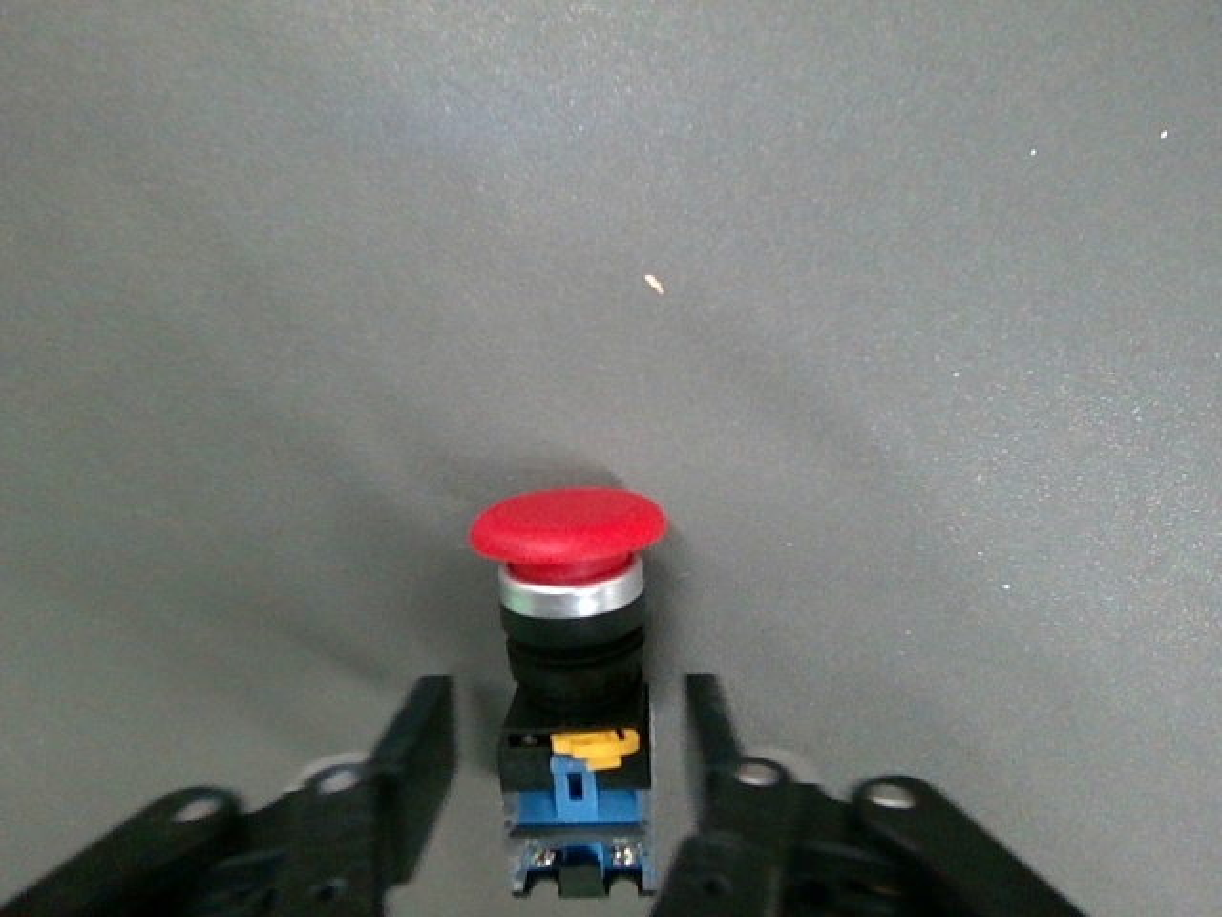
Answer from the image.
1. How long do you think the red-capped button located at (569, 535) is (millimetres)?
36 millimetres.
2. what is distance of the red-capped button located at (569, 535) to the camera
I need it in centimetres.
13.4 centimetres.
